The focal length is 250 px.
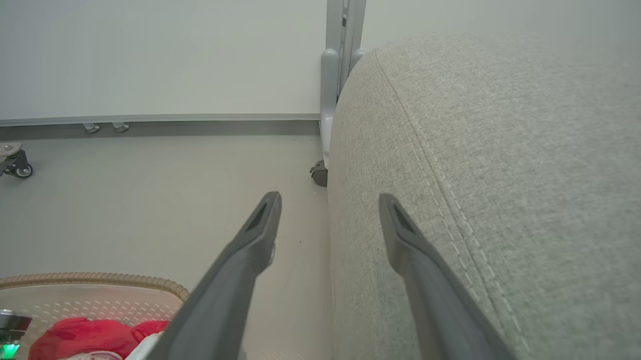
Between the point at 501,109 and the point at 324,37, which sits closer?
the point at 501,109

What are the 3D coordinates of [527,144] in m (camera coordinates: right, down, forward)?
(0.108, -0.019, 0.123)

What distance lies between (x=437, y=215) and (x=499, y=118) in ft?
0.243

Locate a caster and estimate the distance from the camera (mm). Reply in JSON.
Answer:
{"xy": [319, 175], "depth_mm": 553}

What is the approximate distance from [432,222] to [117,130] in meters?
0.877

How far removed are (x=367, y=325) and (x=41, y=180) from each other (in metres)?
0.819

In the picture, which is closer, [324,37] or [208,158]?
[324,37]

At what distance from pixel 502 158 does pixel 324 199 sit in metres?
0.429

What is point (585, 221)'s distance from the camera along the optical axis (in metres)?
0.091

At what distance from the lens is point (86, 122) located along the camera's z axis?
0.632 m

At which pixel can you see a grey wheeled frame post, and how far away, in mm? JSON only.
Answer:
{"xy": [325, 100], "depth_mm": 611}

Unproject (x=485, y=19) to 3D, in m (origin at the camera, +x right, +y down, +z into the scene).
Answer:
(0.359, -0.346, 0.507)

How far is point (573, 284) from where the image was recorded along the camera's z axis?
0.264 ft

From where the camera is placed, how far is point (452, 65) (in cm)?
19.6

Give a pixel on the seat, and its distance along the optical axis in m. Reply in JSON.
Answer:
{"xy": [500, 175], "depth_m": 0.117}

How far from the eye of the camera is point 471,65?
0.189 meters

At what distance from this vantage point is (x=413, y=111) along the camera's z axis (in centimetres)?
17.7

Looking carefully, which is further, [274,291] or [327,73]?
[327,73]

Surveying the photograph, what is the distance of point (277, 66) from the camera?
562 millimetres

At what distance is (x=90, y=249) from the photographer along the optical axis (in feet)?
1.461
